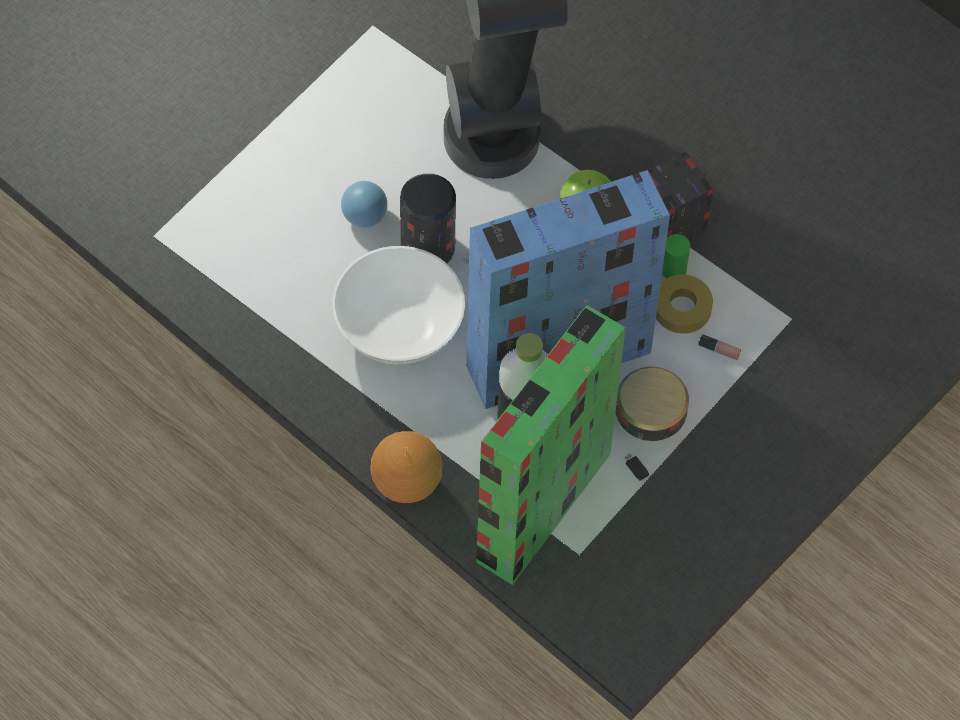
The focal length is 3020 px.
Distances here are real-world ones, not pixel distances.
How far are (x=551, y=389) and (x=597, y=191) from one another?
0.815 feet

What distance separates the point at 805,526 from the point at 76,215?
37.85 inches

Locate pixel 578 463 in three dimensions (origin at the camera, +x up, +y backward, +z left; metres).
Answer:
(-0.117, -3.415, -0.111)

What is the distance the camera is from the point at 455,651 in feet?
13.406

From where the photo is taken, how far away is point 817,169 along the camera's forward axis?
12.245ft

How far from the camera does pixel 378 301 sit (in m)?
3.622

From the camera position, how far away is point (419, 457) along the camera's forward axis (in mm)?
3445

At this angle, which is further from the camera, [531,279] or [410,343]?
[410,343]

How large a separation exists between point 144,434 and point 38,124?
63.8 cm

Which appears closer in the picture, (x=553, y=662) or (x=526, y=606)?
(x=526, y=606)

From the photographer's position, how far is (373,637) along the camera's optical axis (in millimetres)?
4094

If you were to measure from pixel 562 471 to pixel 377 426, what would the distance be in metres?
0.282

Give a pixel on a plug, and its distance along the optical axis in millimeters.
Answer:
(636, 467), 3519 millimeters

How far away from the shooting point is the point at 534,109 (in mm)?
3627

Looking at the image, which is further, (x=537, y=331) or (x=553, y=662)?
(x=553, y=662)

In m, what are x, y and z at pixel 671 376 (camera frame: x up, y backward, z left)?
(-0.019, -3.546, -0.225)

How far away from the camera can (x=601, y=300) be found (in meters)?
3.436

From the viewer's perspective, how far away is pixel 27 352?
4299 millimetres
